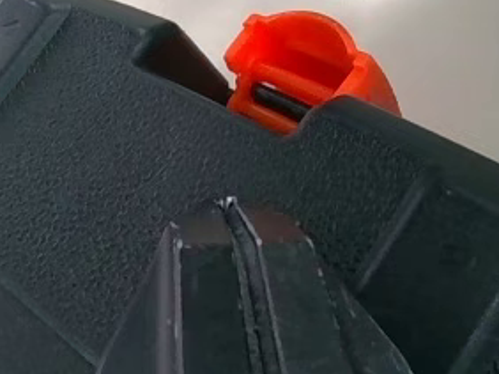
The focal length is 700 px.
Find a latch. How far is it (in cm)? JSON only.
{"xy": [308, 78], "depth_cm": 12.3}
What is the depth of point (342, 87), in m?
0.113
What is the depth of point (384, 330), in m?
0.091
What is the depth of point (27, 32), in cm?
13.3
